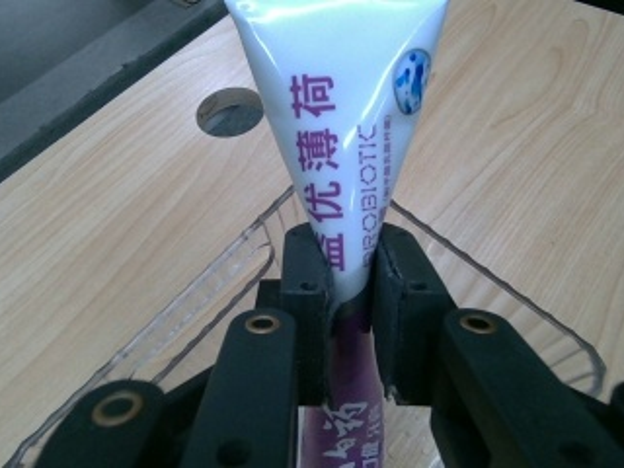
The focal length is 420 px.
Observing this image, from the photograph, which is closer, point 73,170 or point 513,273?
point 513,273

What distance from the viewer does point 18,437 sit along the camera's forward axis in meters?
0.20

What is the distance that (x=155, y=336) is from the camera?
8.60 inches

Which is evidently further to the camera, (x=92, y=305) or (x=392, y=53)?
(x=92, y=305)

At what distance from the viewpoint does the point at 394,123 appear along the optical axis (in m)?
0.08

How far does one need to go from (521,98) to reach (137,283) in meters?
0.27

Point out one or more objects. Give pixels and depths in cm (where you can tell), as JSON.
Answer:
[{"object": "toothpaste tube", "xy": [342, 117], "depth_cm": 7.6}, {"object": "clear plastic box", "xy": [260, 242]}]

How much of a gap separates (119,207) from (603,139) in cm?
30.5

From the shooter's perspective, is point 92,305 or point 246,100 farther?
point 246,100

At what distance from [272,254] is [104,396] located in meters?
0.18

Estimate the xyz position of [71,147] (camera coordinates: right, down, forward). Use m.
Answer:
(-0.169, -0.061, 0.291)

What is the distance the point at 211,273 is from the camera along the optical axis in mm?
235

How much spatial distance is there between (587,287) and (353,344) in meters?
0.18

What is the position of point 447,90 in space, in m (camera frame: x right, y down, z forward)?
(0.094, -0.100, 0.295)

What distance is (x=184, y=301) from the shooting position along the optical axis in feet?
0.75

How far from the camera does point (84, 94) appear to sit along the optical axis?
1208 mm

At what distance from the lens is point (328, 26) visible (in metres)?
0.07

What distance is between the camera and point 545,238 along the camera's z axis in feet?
0.76
